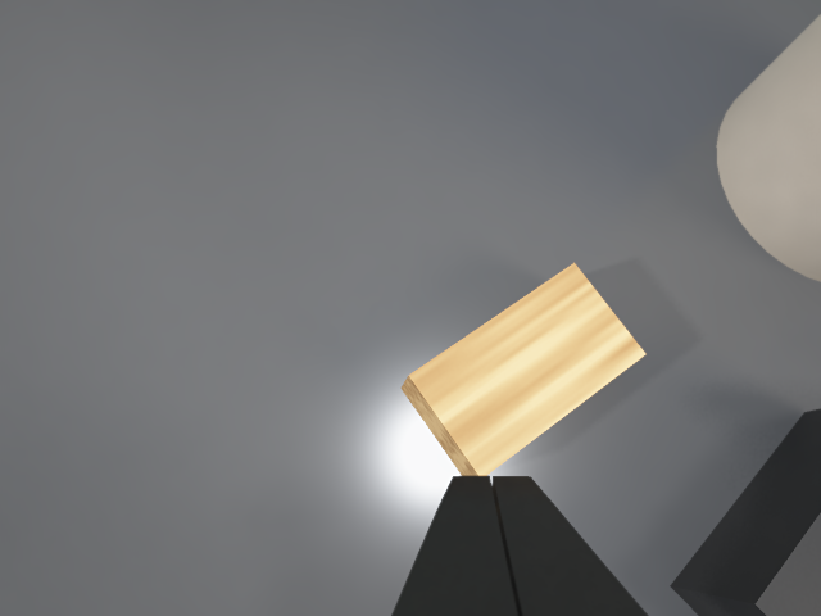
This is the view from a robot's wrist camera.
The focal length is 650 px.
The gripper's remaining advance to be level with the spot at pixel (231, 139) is 10.2 cm.
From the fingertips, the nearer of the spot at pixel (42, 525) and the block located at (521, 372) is the block located at (521, 372).
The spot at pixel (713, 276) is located 12.3 cm from the end effector's fingertips.
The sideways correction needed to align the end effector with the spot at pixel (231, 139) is 7.1 cm left.
